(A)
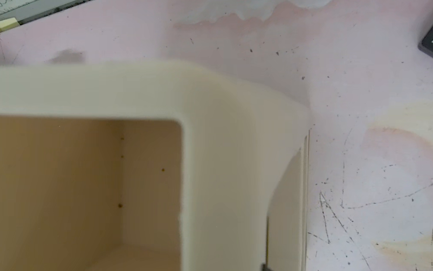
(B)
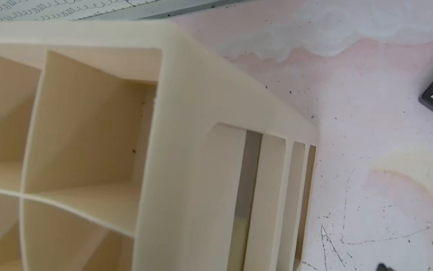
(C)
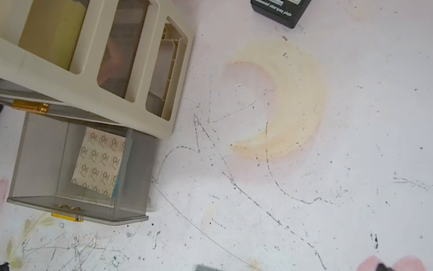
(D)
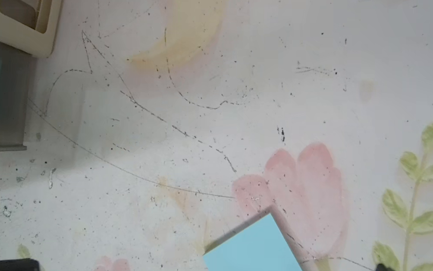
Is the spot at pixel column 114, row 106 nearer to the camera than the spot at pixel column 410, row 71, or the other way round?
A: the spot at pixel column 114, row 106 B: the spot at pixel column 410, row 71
B
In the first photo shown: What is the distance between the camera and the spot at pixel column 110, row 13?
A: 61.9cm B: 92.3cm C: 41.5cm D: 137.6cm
C
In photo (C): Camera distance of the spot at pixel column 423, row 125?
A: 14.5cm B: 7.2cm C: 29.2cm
C
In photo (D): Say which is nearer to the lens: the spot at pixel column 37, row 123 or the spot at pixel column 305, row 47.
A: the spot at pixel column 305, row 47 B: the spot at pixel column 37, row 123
A
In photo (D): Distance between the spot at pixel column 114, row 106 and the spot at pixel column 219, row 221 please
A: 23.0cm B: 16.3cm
B
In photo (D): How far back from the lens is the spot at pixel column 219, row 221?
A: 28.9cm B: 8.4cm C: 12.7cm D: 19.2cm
A
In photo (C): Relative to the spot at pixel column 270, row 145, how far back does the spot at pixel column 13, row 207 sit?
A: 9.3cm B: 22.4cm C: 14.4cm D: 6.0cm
C
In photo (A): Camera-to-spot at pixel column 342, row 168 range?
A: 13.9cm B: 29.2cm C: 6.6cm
B
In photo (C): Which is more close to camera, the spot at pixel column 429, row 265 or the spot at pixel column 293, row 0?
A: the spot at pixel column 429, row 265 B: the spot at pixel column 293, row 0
A
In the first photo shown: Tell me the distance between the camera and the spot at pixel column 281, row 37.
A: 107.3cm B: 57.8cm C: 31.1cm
C
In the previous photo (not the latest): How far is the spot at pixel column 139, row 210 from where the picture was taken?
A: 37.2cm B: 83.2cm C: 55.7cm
A
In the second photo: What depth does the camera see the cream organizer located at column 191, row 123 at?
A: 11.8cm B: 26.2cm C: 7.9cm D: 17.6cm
C
